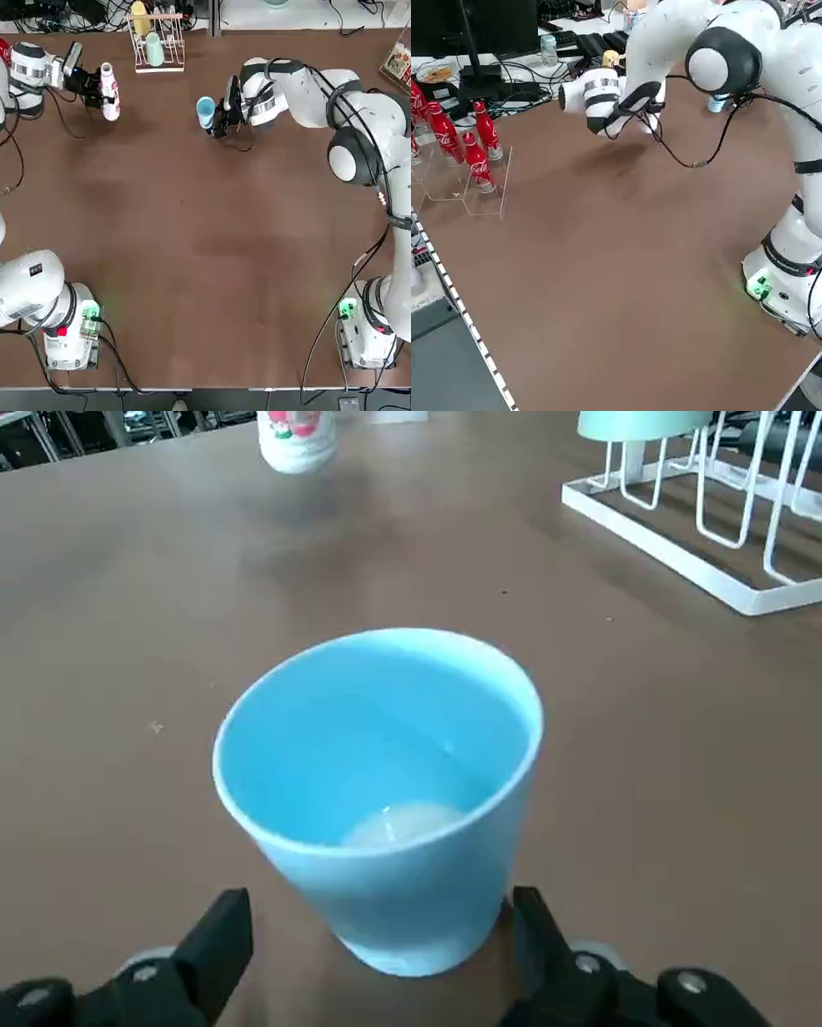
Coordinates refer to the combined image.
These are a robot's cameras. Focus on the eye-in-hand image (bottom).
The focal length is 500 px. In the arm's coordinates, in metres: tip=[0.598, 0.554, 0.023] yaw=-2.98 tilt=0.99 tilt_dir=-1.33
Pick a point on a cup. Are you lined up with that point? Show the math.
Cup: at (382, 796)
Going straight down, the gripper lands at: (393, 919)
Gap right in the image ≈ -0.002 m
Gap up in the image ≈ 0.034 m
Image right, in the arm's axes = (cos(yaw), sin(yaw)) = (cos(-2.98), sin(-2.98)) = (-0.987, -0.161)
Image up, in the arm's axes = (-sin(yaw), cos(yaw)) = (0.161, -0.987)
Move = gap right × image right + gap up × image up = -0.002 × (-0.987, -0.161) + 0.034 × (0.161, -0.987) = (0.007, -0.033) m
New position = tip + move = (0.598, 0.554) + (0.007, -0.033) = (0.605, 0.521) m
Length of the move = √(0.007² + (-0.033)²) = 0.034 m
Lined up (within 0.02 m)? 0.034 ≥ 0.02, so no
